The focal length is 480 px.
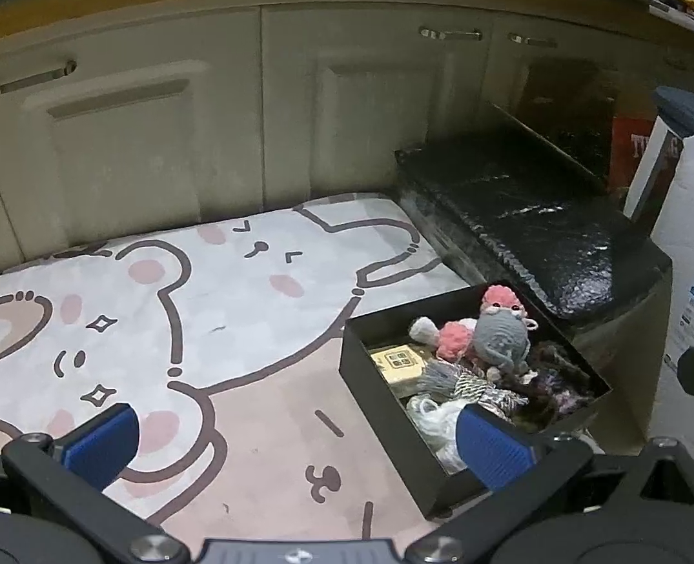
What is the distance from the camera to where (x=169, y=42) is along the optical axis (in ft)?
1.509

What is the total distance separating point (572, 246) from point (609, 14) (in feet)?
1.567

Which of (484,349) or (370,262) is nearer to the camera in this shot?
(484,349)

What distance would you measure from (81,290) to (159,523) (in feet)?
1.032

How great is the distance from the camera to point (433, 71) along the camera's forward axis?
2.079 ft

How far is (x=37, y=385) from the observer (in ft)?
1.345

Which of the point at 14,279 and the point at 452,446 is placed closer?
the point at 452,446

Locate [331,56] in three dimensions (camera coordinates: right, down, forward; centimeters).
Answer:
(-1.4, -28.3, 55.8)

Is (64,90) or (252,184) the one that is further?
(252,184)

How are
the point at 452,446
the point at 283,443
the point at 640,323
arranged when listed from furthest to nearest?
1. the point at 640,323
2. the point at 283,443
3. the point at 452,446

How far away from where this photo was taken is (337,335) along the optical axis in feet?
1.649

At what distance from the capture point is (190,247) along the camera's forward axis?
58.9 centimetres

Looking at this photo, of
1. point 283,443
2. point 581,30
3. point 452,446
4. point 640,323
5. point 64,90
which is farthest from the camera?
point 581,30

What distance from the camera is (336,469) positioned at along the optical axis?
381 millimetres

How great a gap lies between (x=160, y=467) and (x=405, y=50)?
0.572 m

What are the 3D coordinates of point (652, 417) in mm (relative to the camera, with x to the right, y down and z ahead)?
(456, 193, 585)

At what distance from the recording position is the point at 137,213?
0.585 metres

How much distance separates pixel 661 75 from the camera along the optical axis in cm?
83.2

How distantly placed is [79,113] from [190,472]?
40.7 centimetres

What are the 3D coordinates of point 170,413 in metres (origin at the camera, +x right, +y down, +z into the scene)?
(-0.160, 0.121, 0.408)

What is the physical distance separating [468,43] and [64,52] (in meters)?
0.530

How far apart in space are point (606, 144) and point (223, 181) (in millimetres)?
668

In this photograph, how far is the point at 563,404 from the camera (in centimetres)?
38.3
